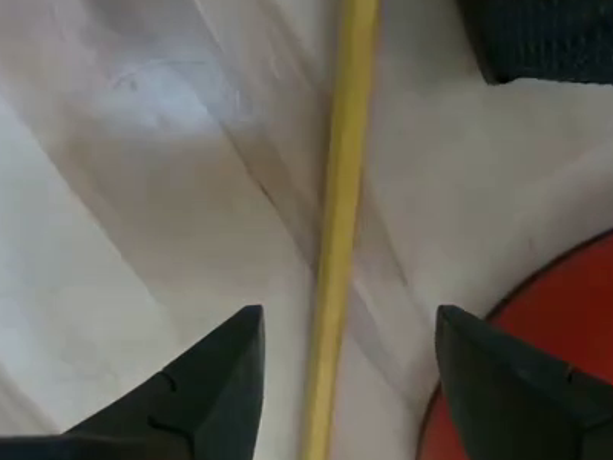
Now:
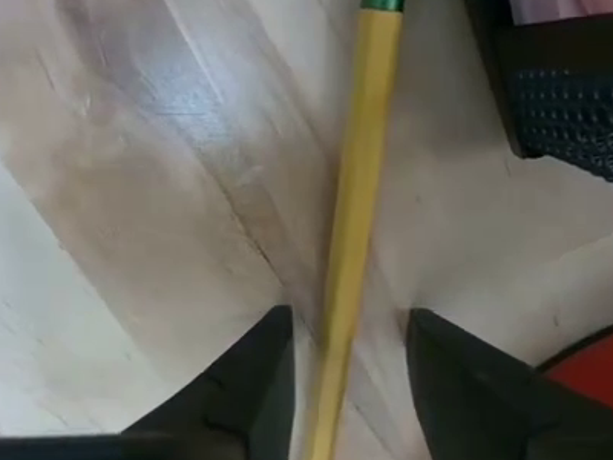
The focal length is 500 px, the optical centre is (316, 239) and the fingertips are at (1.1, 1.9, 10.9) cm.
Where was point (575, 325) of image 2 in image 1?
[547, 246]
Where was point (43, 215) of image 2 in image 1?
[55, 163]
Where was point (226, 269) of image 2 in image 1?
[231, 207]
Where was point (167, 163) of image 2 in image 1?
[172, 108]
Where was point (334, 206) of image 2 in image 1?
[327, 142]
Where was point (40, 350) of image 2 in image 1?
[57, 301]
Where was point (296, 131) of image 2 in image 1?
[291, 73]
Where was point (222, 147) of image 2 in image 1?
[224, 92]
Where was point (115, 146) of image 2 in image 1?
[123, 95]
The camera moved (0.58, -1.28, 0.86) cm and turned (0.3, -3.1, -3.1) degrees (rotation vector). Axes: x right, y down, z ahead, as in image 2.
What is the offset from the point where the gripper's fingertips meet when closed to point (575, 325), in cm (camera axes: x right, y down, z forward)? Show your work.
Same point in image 1: (547, 246)
Lens distortion: small
With the camera's turn undone = (547, 246) rotated by (-0.3, 3.1, 3.1) degrees = (580, 262)
Disparity in y = 262 − 325 = -63 px
Pixels from centre = 262 − 239 = 23 px
Depth = (focal length × move down − pixels from centre × move ahead) / disparity = (500 × (-1.28) − 23 × 0.86) / (-63) = (-640 − 19.78) / (-63) = -659.78 / (-63) = 10.5 cm
Right of the camera = (x − centre x) × depth / focal length = (575 − 316) × 10.5 / 500 = 5.4 cm
Down from the camera = (y − centre y) × depth / focal length = (325 − 239) × 10.5 / 500 = 1.8 cm
Offset = (right, down, depth) − fingertips = (5.4, 1.8, 10.5) − (1.1, 1.9, 10.9) = (4.3, -0.1, -0.4) cm
Between the fingers? maybe
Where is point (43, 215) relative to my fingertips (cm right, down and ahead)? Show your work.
Same point in image 1: (55, 163)
Lens distortion: small
With the camera's turn undone = (55, 163) rotated by (-0.3, 3.1, 3.1) degrees = (93, 155)
Disparity in y = 155 − 215 = -60 px
Pixels from centre = 155 − 239 = -84 px
Depth = (focal length × move down − pixels from centre × move ahead) / disparity = (500 × (-1.28) − (-84) × 0.86) / (-60) = (-640 − (-72.24)) / (-60) = -567.76 / (-60) = 9.5 cm
Right of the camera = (x − centre x) × depth / focal length = (43 − 316) × 9.5 / 500 = -5.2 cm
Down from the camera = (y − centre y) × depth / focal length = (215 − 239) × 9.5 / 500 = -0.5 cm
Offset = (right, down, depth) − fingertips = (-5.2, -0.5, 9.5) − (1.1, 1.9, 10.9) = (-6.3, -2.4, -1.4) cm
Between the fingers? no
